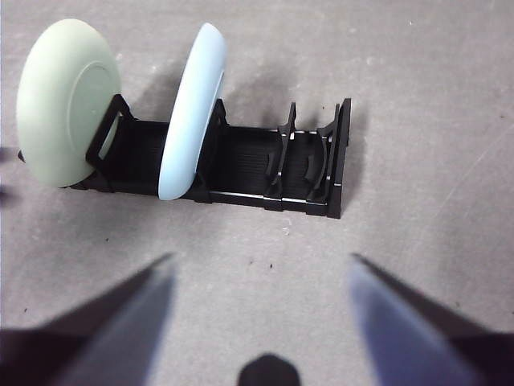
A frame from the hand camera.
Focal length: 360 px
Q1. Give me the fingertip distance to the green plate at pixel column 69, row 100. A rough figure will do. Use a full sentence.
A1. Distance from the claw tips to the green plate at pixel column 69, row 100 is estimated at 13 inches.

